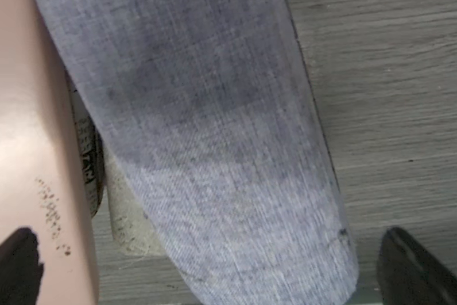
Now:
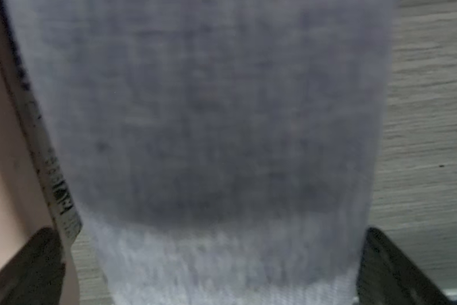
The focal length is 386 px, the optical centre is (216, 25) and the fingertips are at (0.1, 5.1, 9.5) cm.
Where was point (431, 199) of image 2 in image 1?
[406, 195]
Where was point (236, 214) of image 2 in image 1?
[206, 124]
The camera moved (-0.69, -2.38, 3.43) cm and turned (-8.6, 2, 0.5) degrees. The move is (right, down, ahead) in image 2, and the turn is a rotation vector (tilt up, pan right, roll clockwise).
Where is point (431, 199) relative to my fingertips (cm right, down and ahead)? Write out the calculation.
Match in image 1: (406, 195)
Lens distortion: small
Without the rotation = (406, 195) rotated by (8.6, -2, -0.5) degrees = (382, 126)
Shift in y = 126 - 199 = -73 px
Pixels from centre = 126 - 25 = 101 px
Depth = (focal length * move down - pixels from centre * move ahead) / shift = (386 * (-2.38) - 101 * 3.43) / (-73) = (-918.68 - 346.43) / (-73) = -1265.11 / (-73) = 17.3 cm
Right of the camera ≈ 9.7 cm
Down from the camera ≈ 7.3 cm
From the fingertips = (right, down, depth) - fingertips = (9.7, 7.3, 17.3) - (0.1, 5.1, 9.5) = (9.6, 2.2, 7.8) cm
Between the fingers? no
